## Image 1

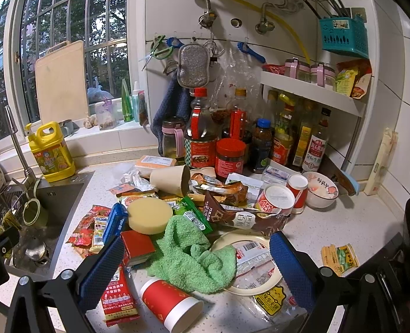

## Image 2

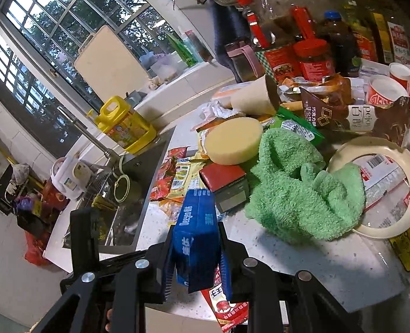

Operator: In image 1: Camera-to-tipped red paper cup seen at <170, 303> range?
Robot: 7.4 in.
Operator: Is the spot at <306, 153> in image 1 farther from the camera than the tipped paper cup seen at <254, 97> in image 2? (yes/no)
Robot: Yes.
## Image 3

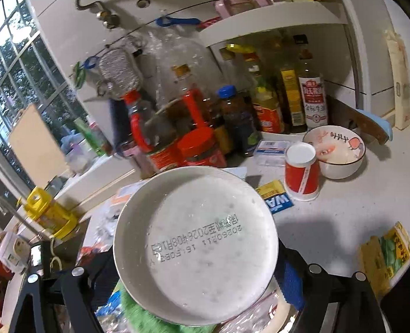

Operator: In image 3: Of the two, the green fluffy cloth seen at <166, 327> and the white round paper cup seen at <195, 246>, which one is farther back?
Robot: The green fluffy cloth.
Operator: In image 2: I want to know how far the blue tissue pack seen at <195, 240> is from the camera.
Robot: 3.4 in.
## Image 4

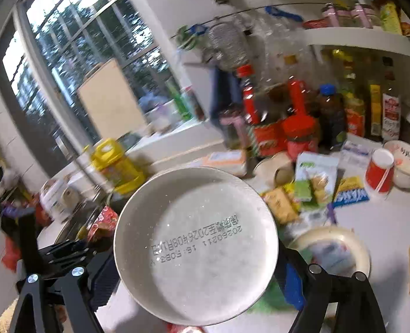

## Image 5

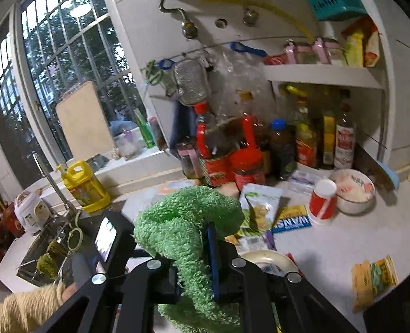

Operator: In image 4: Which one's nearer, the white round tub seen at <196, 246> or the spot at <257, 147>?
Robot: The white round tub seen at <196, 246>.
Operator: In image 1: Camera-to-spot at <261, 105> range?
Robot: 21.9 in.
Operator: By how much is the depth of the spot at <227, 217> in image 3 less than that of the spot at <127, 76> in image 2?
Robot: 22.7 in.
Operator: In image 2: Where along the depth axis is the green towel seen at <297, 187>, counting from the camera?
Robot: 6.6 in.
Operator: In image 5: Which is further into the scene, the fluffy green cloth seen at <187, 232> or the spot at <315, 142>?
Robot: The spot at <315, 142>.
